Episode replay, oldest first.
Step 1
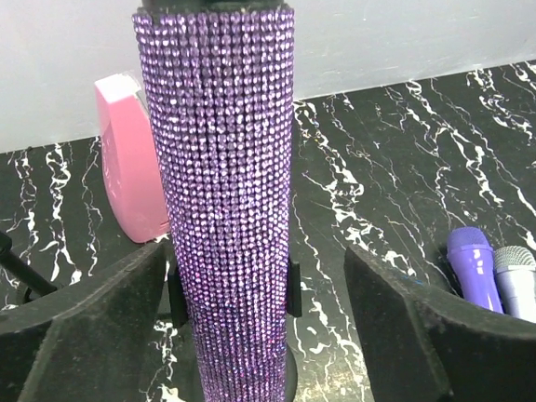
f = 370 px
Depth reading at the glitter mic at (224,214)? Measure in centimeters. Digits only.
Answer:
10.3
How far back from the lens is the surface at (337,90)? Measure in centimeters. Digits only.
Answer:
64.7
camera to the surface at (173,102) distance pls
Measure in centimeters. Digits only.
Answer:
9.0
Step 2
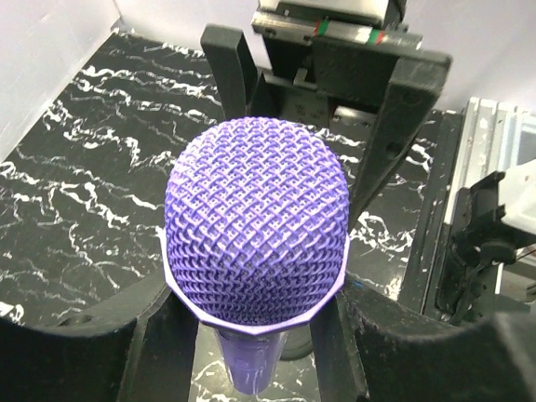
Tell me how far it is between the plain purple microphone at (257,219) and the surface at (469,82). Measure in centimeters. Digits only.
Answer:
67.9
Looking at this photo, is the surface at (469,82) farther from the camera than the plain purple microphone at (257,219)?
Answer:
yes
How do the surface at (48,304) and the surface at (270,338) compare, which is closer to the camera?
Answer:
surface at (270,338)
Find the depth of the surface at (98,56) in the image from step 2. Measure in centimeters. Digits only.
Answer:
75.9
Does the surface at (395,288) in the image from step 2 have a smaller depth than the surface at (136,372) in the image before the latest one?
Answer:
no
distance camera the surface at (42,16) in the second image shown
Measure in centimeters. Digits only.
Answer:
64.1
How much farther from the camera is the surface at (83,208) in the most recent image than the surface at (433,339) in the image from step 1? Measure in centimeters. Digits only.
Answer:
51.2
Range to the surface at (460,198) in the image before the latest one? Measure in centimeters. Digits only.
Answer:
52.1
